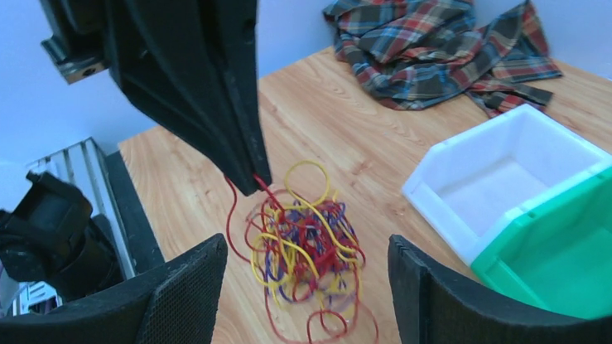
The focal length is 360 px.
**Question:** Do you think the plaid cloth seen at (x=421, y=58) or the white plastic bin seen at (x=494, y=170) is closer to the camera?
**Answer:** the white plastic bin

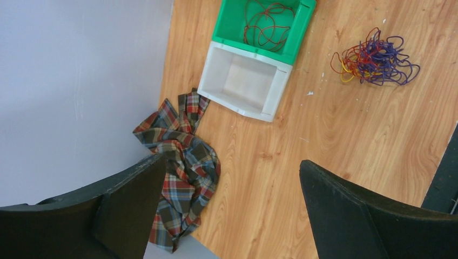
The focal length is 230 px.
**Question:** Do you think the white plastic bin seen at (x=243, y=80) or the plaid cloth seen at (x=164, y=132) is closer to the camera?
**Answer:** the white plastic bin

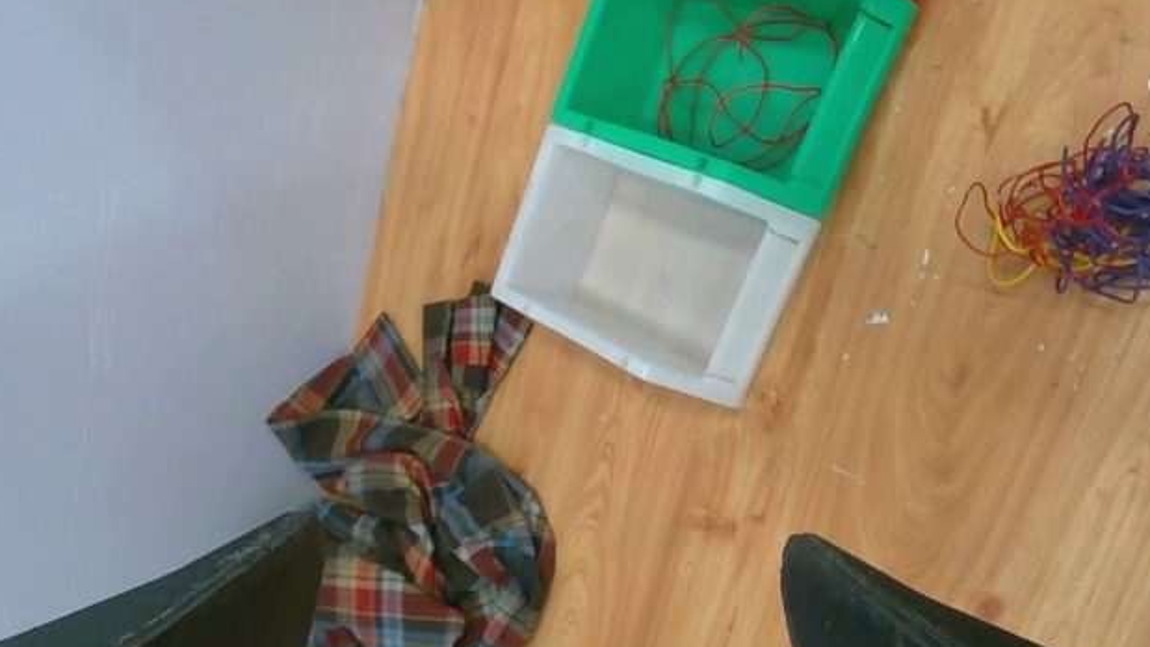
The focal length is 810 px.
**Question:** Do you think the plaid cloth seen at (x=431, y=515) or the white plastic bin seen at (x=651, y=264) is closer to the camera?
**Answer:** the white plastic bin

